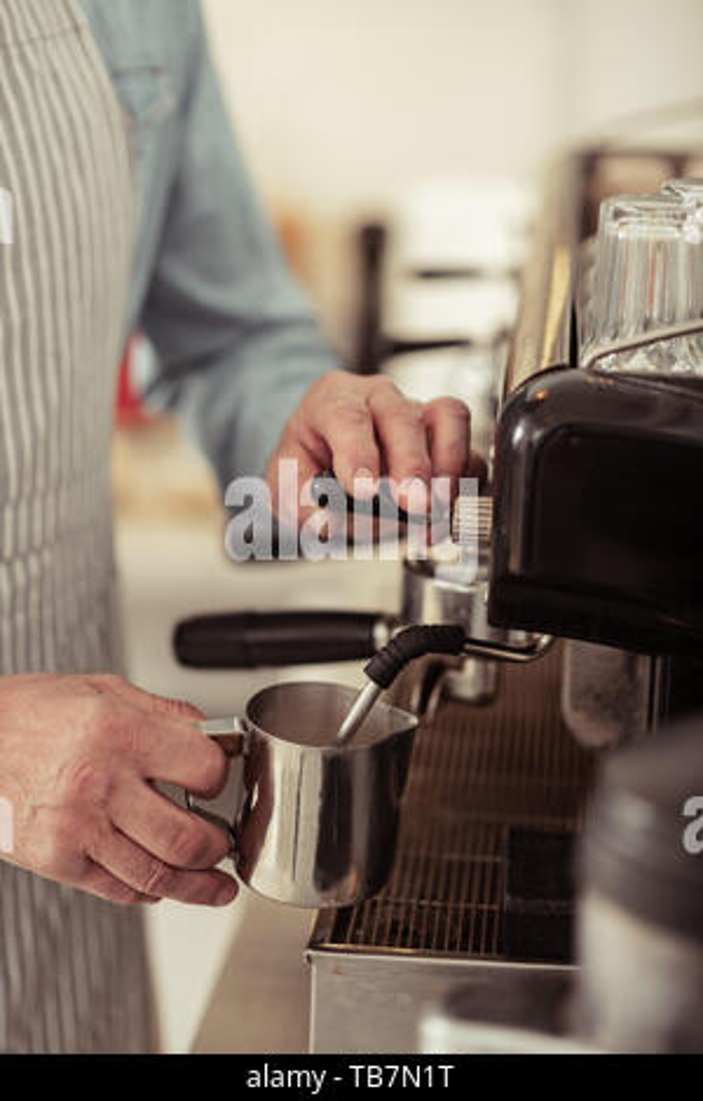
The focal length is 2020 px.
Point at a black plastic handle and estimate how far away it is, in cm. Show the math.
Position in the image: (275, 638)
Edges: (174, 645), (378, 633)
Span in the image = √((378 − 174)² + (645 − 633)²) = 204 px
Real span ≈ 11.8 cm
Depth = focal length × real span / span in the image = 2020 × 11.8 / 204 = 116.8 cm
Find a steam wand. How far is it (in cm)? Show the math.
Position in the image: (420, 650)
Edges: (338, 732), (549, 636)
Span in the image = √((549 − 338)² + (732 − 636)²) = 232 px
Real span ≈ 10.8 cm
Depth = focal length × real span / span in the image = 2020 × 10.8 / 232 = 94.0 cm
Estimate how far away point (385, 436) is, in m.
1.098
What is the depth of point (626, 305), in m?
0.989
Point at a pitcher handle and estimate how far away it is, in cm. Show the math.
Position in the image: (230, 750)
Edges: (230, 717), (233, 844)
Span in the image = √((233 − 230)² + (844 − 717)²) = 127 px
Real span ≈ 6.3 cm
Depth = focal length × real span / span in the image = 2020 × 6.3 / 127 = 100.2 cm
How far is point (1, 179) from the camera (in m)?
1.290
